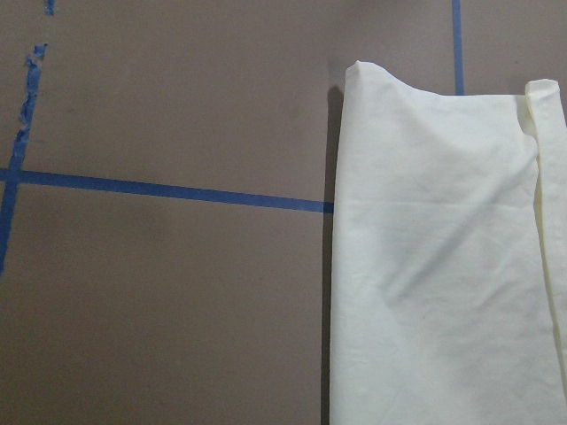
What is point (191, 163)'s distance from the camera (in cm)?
35.3

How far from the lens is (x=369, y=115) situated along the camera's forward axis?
1.297 feet

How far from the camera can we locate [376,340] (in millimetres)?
352

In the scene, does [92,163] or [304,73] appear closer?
[92,163]

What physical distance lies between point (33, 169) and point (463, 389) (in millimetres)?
404

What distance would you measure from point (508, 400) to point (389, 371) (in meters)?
0.119

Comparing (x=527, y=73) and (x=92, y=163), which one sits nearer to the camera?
(x=92, y=163)

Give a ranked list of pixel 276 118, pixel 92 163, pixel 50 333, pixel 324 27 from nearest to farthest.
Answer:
pixel 50 333
pixel 92 163
pixel 276 118
pixel 324 27

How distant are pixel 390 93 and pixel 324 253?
170mm

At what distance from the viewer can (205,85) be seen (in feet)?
1.208

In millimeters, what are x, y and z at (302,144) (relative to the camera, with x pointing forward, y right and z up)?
(378, 17, 65)

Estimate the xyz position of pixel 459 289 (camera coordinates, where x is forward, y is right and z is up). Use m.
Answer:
(0.378, 0.161, -0.069)

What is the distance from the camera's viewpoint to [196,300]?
332 millimetres

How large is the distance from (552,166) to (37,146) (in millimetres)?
490

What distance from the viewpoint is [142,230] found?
333mm

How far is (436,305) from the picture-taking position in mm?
370

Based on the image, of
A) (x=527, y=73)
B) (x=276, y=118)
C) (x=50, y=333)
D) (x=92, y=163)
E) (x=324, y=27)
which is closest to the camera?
(x=50, y=333)

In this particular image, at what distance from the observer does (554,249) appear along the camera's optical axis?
40.9 cm

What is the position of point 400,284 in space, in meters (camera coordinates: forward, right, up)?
(0.364, 0.103, -0.062)

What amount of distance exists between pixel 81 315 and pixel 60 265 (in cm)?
4.2

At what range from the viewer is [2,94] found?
331 millimetres

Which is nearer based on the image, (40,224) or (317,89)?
(40,224)

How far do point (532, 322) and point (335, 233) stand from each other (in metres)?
0.211
